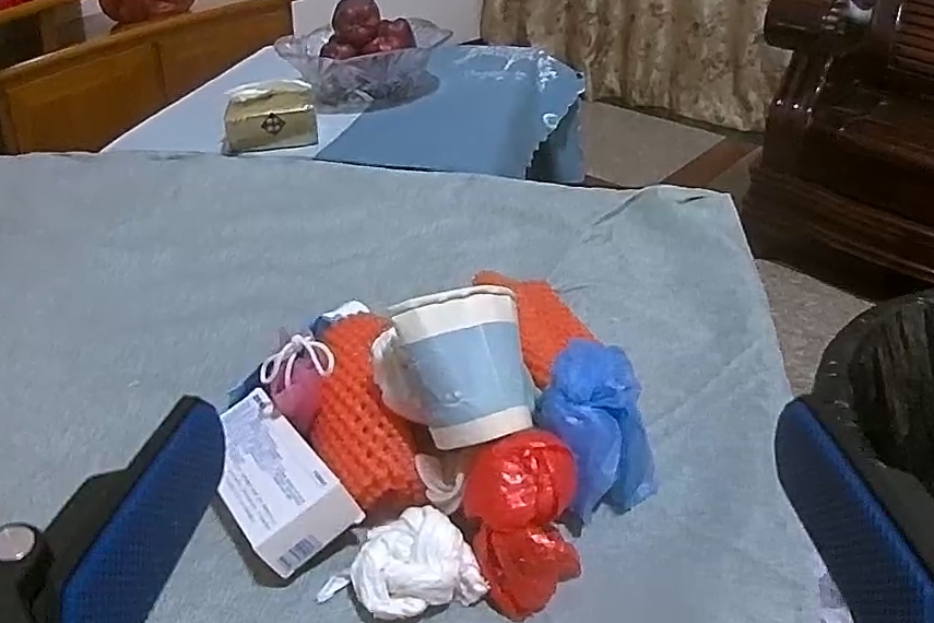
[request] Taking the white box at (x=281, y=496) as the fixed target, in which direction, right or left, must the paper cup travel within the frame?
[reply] Left.
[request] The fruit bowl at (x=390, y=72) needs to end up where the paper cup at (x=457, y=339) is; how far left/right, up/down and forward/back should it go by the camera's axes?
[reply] Right 5.3 inches / down 10.3 inches / back 23.6 inches.
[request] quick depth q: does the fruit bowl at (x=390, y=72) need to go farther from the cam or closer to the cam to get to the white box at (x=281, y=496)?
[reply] Closer.
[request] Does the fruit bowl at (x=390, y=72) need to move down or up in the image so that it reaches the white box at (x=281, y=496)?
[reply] Down.
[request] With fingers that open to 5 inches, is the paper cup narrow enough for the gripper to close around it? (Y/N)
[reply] Y.
